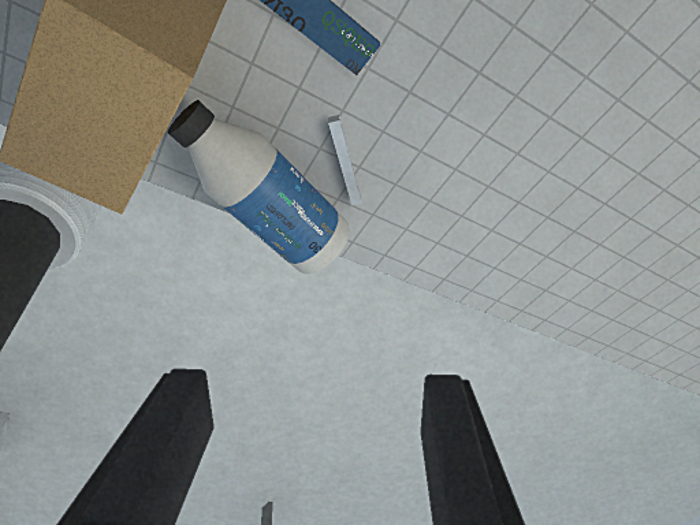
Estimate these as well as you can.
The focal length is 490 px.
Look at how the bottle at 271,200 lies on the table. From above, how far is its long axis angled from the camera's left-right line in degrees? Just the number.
53
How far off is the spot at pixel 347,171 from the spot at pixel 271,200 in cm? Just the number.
7.3
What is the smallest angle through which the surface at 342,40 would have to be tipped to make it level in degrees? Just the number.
0
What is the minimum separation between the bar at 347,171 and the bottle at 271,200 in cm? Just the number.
1.2
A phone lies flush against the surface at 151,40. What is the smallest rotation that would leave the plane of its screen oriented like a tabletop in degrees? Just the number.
90
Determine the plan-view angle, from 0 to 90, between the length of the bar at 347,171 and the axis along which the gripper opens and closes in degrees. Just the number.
77
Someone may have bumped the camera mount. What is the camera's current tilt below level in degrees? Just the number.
47
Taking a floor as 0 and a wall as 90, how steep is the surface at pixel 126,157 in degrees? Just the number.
0
